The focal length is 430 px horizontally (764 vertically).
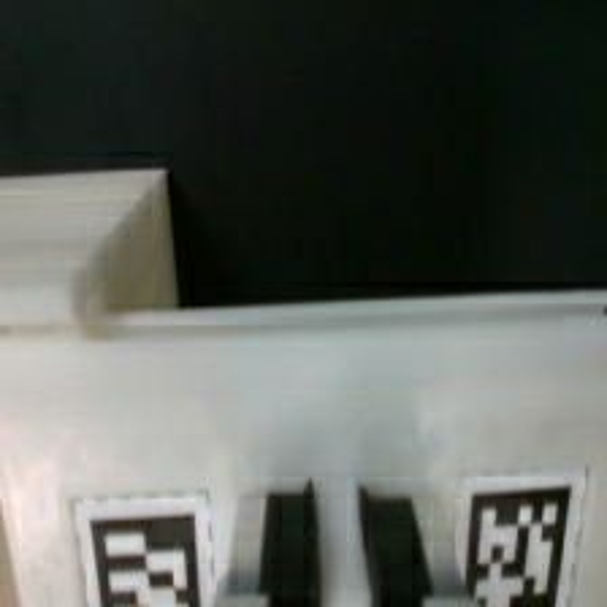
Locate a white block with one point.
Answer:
(82,245)

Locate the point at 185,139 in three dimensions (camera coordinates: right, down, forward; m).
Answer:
(-0.035, -0.026, 0.123)

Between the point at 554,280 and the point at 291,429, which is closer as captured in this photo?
the point at 291,429

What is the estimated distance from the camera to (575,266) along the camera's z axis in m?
0.13

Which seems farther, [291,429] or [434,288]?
[434,288]

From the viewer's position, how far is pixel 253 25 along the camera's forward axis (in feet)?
0.39

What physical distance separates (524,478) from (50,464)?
124 mm

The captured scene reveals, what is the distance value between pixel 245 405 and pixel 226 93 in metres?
0.05

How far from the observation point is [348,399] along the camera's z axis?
0.358 ft

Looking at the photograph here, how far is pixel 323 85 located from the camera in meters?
0.12

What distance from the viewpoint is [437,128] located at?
12.3 centimetres

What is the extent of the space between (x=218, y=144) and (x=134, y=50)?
0.086ft

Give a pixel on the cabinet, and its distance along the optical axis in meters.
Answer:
(326, 407), 0.109 meters

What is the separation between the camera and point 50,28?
117 mm

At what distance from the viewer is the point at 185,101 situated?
12.1 centimetres

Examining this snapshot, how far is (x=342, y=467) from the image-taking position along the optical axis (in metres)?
0.11

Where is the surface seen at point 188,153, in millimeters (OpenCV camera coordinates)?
(-35, -24, 124)

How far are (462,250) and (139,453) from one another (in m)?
0.10
